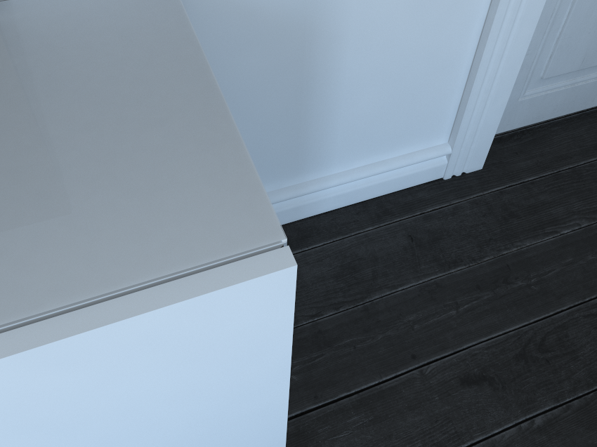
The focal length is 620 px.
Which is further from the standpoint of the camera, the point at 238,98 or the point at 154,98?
the point at 154,98

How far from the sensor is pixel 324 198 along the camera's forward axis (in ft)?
4.98

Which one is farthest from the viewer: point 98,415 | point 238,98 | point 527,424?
point 527,424

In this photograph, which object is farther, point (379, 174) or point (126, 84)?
point (126, 84)

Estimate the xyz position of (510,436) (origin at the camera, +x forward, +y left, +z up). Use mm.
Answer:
(1266, -413, -408)

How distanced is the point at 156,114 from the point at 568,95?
9.05m

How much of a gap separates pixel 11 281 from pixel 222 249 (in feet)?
10.3

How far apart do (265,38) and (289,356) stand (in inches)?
23.0

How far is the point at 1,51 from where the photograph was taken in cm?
883

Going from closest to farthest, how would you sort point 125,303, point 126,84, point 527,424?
point 125,303 < point 527,424 < point 126,84

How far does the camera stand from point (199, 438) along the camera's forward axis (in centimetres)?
87

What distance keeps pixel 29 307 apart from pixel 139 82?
12.4 ft

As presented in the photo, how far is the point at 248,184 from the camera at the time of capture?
34.6ft

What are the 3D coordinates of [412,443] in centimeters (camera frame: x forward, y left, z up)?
(125, -22, -42)

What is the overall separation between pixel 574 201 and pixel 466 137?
1.15ft

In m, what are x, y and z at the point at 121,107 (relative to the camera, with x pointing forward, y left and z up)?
(9.86, 2.85, 1.86)

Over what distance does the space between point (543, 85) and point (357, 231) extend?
25.8 inches

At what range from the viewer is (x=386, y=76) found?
128 cm

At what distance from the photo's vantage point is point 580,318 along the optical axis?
1419 millimetres

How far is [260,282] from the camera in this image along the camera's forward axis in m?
0.61

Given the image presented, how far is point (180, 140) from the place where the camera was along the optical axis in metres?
10.3

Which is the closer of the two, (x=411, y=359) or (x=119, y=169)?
(x=411, y=359)

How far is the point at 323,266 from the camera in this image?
58.1 inches
